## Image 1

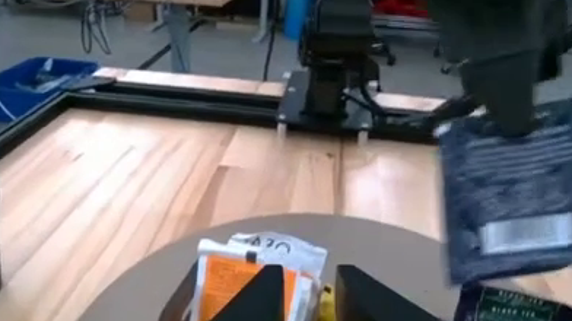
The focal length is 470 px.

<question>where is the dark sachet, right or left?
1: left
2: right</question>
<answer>2</answer>
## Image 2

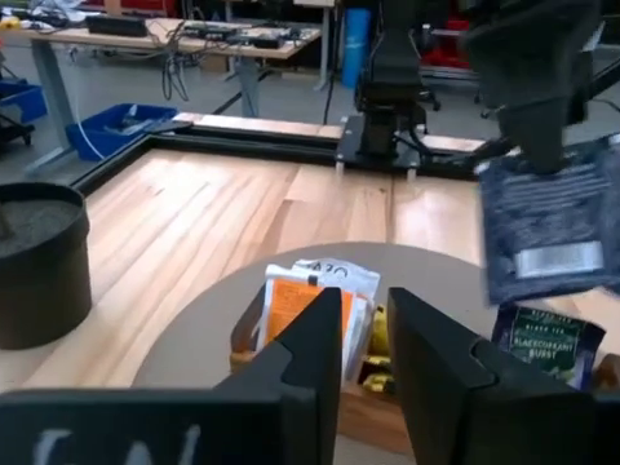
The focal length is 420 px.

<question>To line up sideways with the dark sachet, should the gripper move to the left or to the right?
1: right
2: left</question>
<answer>1</answer>
